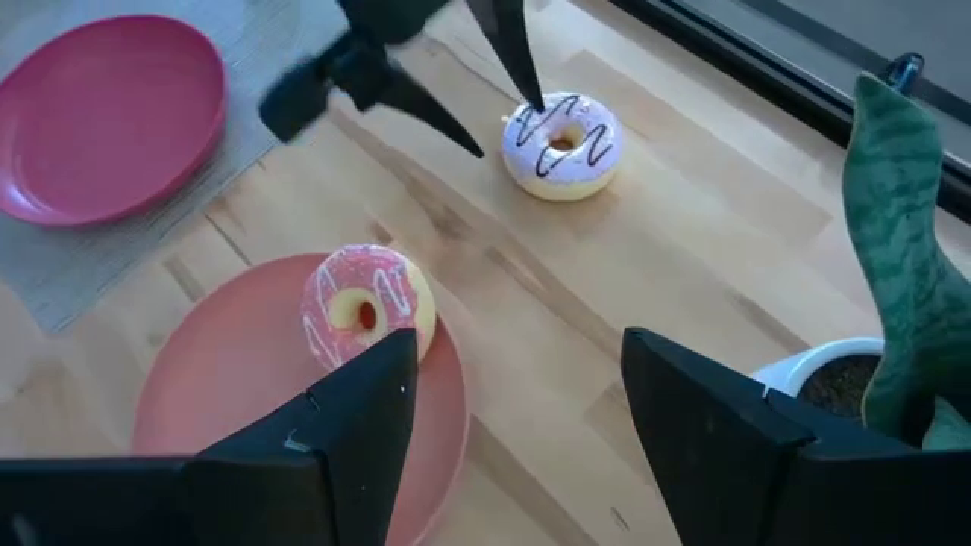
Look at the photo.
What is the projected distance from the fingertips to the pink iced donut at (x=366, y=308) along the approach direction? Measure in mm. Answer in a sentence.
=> Moving straight along its axis, the tool tip reaches the level of the pink iced donut at (x=366, y=308) after 171 mm.
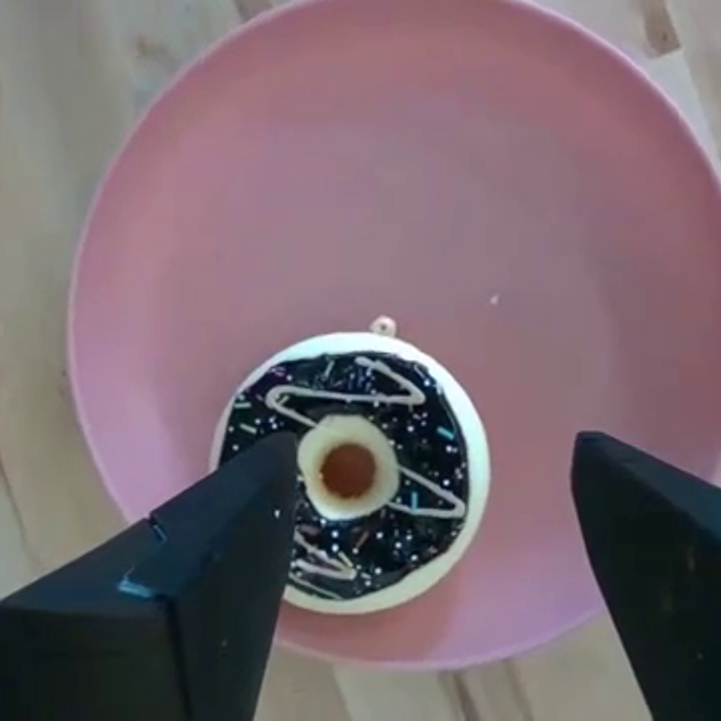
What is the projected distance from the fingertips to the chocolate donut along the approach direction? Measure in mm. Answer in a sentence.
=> Moving straight along its axis, the tool tip reaches the level of the chocolate donut after 74 mm.
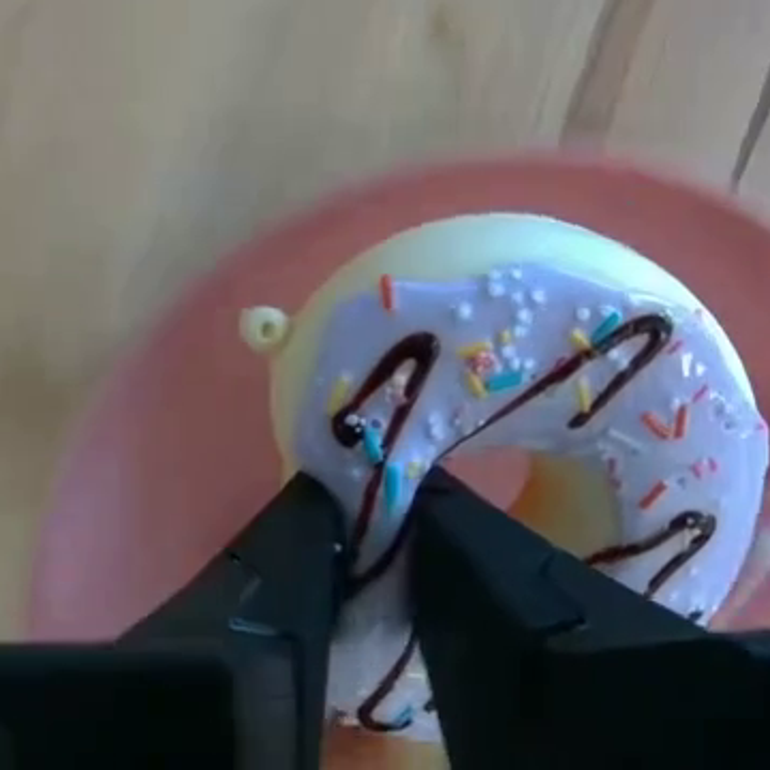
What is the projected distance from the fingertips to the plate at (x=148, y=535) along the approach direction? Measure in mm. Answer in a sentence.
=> Moving straight along its axis, the tool tip reaches the level of the plate at (x=148, y=535) after 38 mm.
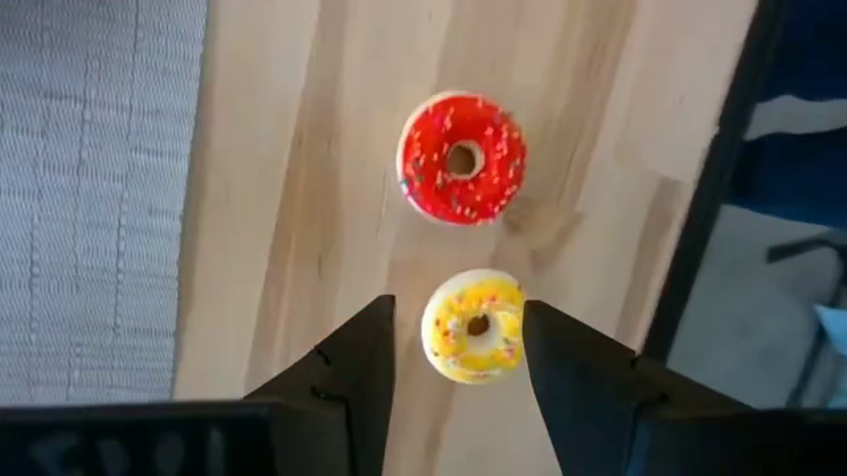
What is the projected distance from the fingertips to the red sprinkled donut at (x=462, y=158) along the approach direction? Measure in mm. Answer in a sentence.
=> Moving straight along its axis, the tool tip reaches the level of the red sprinkled donut at (x=462, y=158) after 66 mm.
